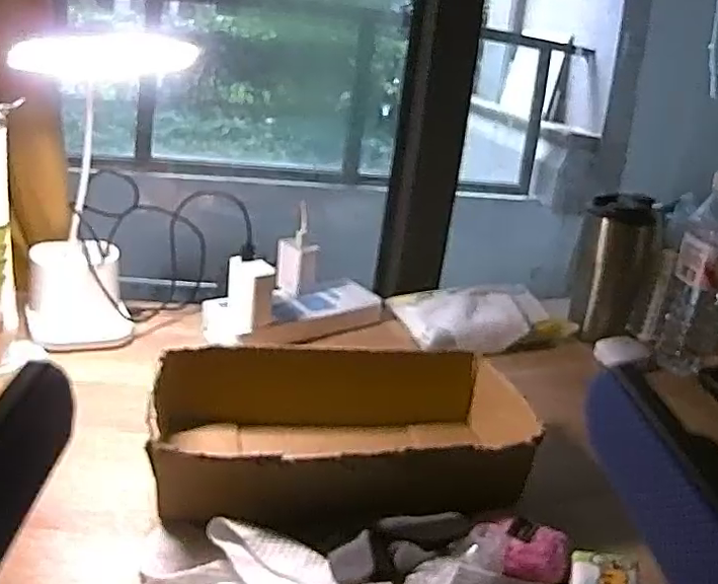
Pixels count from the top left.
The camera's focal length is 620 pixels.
which farther the lit desk lamp near (76, 297) or the spot at pixel (304, 563)	the lit desk lamp near (76, 297)
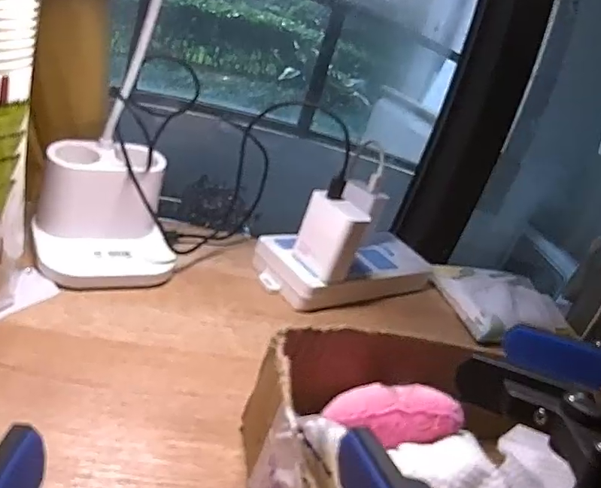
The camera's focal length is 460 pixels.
which farther the toy near (398, 411) or the lit desk lamp near (108, 226)	the lit desk lamp
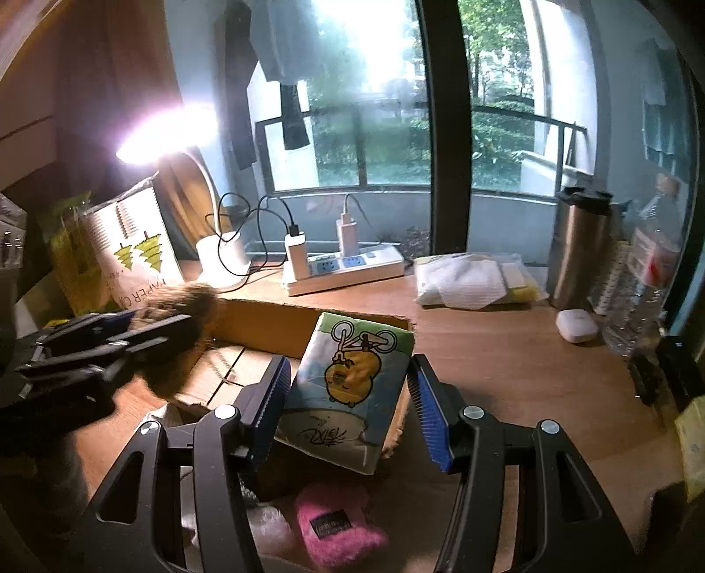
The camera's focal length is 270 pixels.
which farther the white tree-print bag near (131, 259) or the cartoon tissue pack near (348, 388)	the white tree-print bag
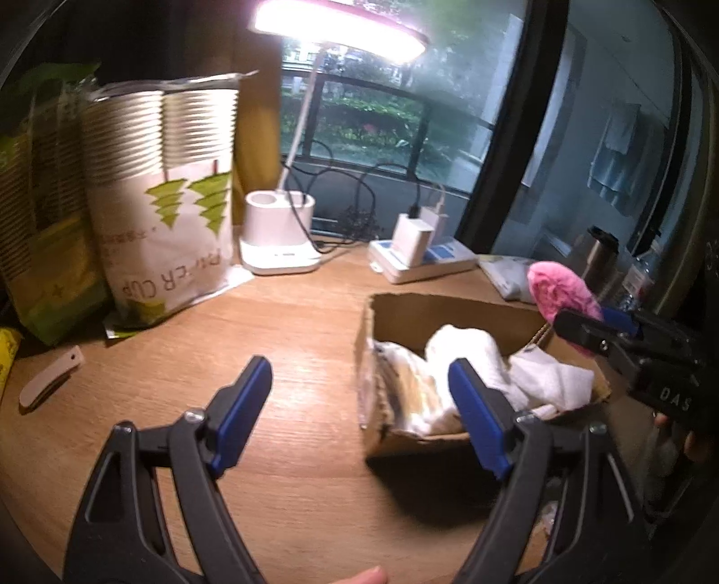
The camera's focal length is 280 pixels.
which farther the spot at pixel (484, 100) or the flat white cloth near (553, 382)	the spot at pixel (484, 100)
